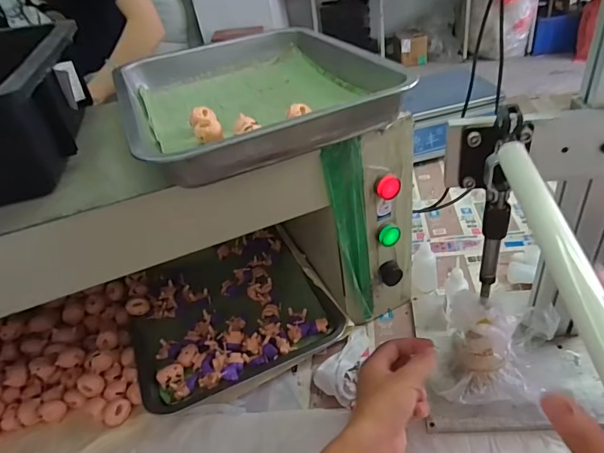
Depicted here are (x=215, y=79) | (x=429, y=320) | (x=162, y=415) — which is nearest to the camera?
(x=162, y=415)

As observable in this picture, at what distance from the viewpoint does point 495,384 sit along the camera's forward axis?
1.436 feet

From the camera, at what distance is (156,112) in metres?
0.533

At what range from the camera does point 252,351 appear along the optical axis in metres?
0.544

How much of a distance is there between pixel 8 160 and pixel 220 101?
9.44 inches

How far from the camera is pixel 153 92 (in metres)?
0.591

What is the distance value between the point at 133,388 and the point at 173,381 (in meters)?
0.047

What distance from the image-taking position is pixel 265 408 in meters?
0.499

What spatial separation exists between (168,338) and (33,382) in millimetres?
161

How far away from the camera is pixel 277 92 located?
0.553m

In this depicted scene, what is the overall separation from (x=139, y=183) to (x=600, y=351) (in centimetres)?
37.7

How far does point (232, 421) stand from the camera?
0.492 meters

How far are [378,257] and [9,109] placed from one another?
1.247ft

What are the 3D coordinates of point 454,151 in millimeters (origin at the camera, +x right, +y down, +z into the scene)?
(135, -65, 361)

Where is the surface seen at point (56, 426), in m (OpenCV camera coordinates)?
(-0.284, 0.236, 0.516)

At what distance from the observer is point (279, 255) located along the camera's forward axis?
0.703 meters

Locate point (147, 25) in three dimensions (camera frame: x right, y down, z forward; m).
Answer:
(-0.350, -0.463, 1.069)

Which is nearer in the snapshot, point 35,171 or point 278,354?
point 35,171

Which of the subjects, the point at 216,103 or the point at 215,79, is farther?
the point at 215,79

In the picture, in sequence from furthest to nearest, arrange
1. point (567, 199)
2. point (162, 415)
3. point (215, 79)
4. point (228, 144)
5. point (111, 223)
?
point (215, 79) → point (162, 415) → point (111, 223) → point (567, 199) → point (228, 144)

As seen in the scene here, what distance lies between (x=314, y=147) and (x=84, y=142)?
26.8 centimetres

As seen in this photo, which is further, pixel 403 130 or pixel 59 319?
pixel 59 319

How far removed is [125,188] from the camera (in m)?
0.399
